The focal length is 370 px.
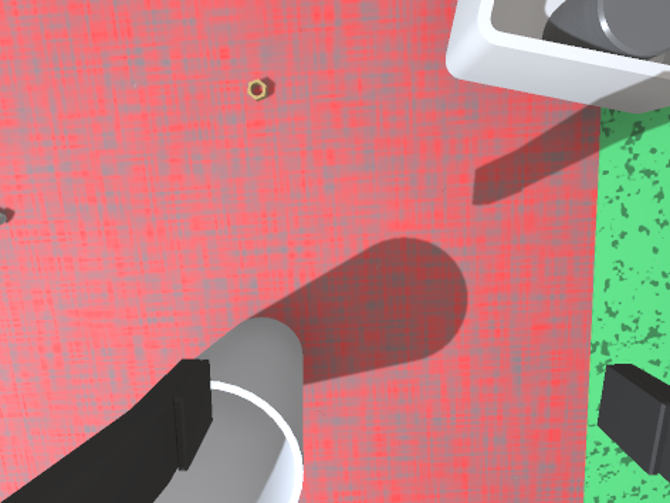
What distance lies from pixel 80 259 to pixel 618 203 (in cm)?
32.1

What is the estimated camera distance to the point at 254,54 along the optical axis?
20.4cm

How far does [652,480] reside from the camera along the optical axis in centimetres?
24.2

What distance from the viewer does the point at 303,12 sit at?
20.0cm

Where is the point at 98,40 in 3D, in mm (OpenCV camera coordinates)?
(-131, -117, 205)

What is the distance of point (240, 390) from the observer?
13.4 centimetres

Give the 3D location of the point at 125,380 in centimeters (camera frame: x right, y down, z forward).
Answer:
(-13.3, 8.2, 23.9)

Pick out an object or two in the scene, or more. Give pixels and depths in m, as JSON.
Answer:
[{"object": "cup", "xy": [243, 432], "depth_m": 0.201}, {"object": "nut", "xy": [257, 83], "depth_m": 0.202}, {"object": "cylinder", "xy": [629, 13], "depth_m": 0.151}, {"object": "tray", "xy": [554, 61], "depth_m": 0.159}]

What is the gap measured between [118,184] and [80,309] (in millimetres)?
82

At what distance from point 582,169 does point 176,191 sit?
235mm

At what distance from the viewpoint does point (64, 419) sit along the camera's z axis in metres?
0.24

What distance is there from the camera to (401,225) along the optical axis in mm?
218

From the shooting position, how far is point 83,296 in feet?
0.76

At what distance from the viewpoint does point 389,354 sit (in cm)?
23.2

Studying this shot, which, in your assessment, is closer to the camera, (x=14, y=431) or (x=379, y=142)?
(x=379, y=142)

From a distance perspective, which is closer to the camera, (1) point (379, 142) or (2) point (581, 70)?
(2) point (581, 70)

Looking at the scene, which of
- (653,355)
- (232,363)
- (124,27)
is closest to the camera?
(232,363)

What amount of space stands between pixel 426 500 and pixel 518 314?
0.14 metres
